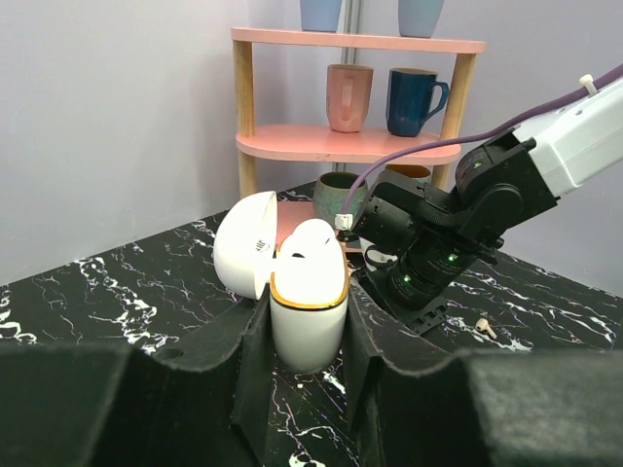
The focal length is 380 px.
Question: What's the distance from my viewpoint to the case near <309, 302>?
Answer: roughly 0.100 meters

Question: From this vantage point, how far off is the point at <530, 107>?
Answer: roughly 0.685 meters

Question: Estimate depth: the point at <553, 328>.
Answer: roughly 0.555 meters

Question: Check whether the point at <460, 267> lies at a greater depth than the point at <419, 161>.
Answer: nope

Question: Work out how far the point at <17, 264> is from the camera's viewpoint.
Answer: roughly 0.581 meters

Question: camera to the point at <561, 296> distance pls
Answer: roughly 0.626 meters

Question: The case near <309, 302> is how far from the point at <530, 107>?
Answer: roughly 0.751 meters

